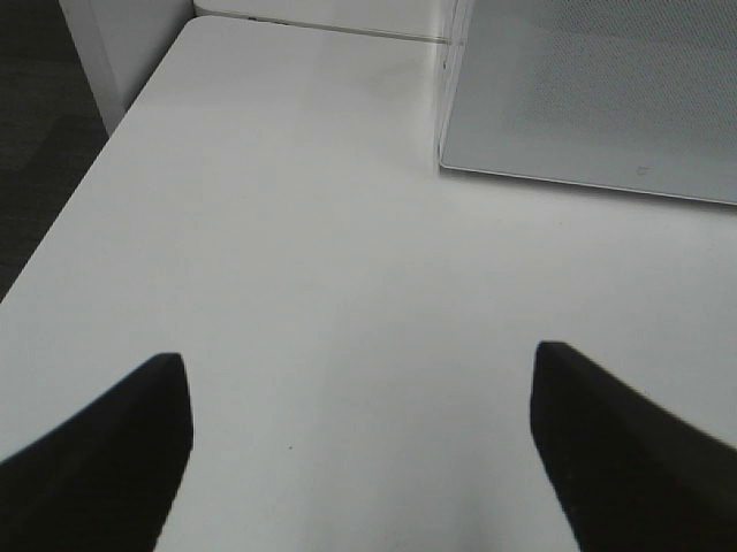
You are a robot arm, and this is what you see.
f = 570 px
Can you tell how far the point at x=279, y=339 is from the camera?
About 41.2 centimetres
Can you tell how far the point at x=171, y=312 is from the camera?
About 42.4 centimetres
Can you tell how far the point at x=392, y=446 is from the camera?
About 36.3 centimetres
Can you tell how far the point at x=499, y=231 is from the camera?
About 49.4 centimetres
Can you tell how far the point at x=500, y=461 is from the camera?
About 36.0 centimetres
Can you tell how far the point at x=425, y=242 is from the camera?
About 48.2 centimetres
